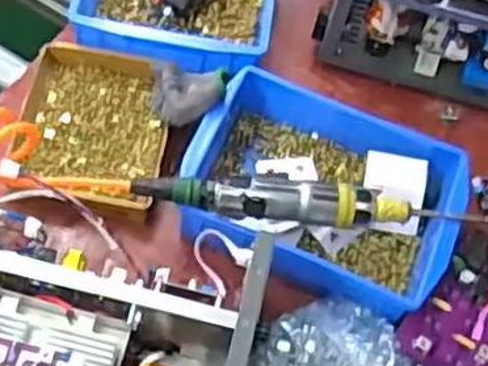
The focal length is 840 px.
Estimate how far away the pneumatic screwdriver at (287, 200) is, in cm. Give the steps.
Edge pixels: (129, 184), (487, 221)
Physical span across the line of sight ≈ 32.9 cm
Span in pixels = √((487 - 129)² + (221 - 184)²) = 360 px
Distance from the camera = focal length · physical span / span in pixels = 840 · 32.9 / 360 = 76.8 cm
